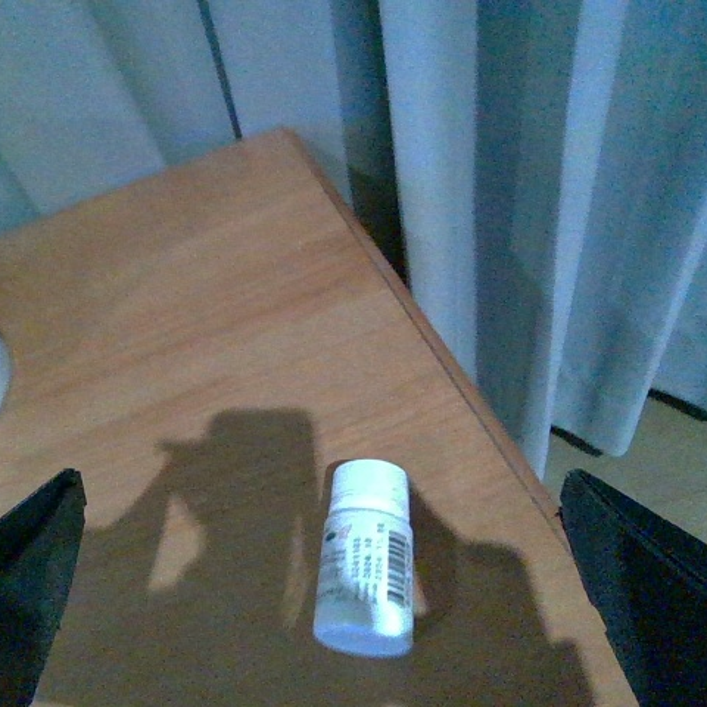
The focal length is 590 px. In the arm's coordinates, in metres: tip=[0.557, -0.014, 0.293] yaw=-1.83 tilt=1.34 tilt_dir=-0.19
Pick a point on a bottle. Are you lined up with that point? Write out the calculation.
Bottle: at (367, 572)
Going straight down, the gripper lands at: (401, 700)
Gap right in the picture ≈ -0.002 m
Gap up in the picture ≈ 0.027 m
Picture right, in the arm's axes = (cos(yaw), sin(yaw)) = (cos(-1.83), sin(-1.83)) = (-0.256, -0.967)
Picture up, in the arm's axes = (-sin(yaw), cos(yaw)) = (0.967, -0.256)
Move = gap right × picture right + gap up × picture up = -0.002 × (-0.256, -0.967) + 0.027 × (0.967, -0.256) = (0.027, -0.005) m
New position = tip + move = (0.557, -0.014) + (0.027, -0.005) = (0.584, -0.019) m
Distance to move = √(0.027² + (-0.005)²) = 0.027 m
Lined up (within 0.02 m)? 0.027 ≥ 0.02, so no
